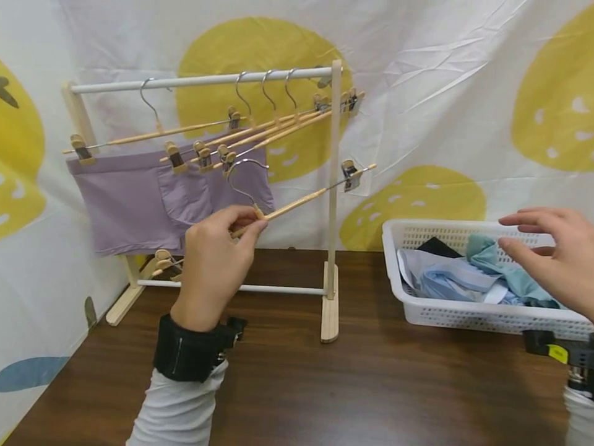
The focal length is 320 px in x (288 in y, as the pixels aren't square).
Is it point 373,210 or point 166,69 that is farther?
point 373,210

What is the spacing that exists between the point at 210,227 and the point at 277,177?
0.370 metres

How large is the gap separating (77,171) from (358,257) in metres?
0.617

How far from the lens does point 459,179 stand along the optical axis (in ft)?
2.189

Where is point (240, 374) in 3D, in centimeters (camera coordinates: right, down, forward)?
(-8.9, 26.2, 49.0)

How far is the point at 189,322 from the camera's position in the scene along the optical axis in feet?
0.982

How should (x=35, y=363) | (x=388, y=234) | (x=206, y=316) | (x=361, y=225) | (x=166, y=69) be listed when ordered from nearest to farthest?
(x=206, y=316), (x=35, y=363), (x=166, y=69), (x=388, y=234), (x=361, y=225)

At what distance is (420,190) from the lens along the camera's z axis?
2.267 feet

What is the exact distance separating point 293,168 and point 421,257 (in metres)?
0.343

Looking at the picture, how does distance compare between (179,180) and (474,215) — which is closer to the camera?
(179,180)

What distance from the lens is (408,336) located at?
58.2 centimetres

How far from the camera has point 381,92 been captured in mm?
590

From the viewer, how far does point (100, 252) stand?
1.850ft

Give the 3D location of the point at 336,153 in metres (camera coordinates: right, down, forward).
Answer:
(0.075, -0.151, 0.632)

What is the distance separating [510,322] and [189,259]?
1.692 feet

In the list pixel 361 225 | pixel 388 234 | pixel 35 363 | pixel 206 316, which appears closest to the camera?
pixel 206 316

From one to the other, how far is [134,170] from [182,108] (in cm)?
16.3

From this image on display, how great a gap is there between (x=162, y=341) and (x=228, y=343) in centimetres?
6.6

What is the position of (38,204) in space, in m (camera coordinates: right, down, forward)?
(-0.388, -0.031, 0.442)

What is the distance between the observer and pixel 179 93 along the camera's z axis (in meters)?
0.566

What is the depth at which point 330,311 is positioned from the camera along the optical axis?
609 millimetres

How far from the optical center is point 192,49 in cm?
51.8

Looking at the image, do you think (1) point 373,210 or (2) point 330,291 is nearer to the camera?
(2) point 330,291
